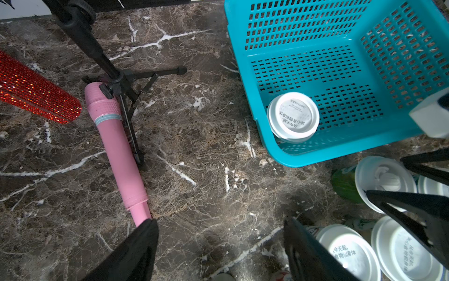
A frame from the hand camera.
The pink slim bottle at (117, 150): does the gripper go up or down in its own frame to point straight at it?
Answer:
down
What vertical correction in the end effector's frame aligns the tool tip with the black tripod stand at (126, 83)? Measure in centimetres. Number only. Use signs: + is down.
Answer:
-4.9
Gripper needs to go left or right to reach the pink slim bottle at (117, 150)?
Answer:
left
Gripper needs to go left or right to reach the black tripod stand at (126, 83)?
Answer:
left
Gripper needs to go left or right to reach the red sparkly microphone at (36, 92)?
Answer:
left
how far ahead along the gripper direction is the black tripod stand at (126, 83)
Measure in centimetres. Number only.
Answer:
17.6
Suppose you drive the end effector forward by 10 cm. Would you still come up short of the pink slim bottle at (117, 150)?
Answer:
yes
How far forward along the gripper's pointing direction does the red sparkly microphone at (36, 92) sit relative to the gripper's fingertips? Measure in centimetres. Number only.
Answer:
10.8
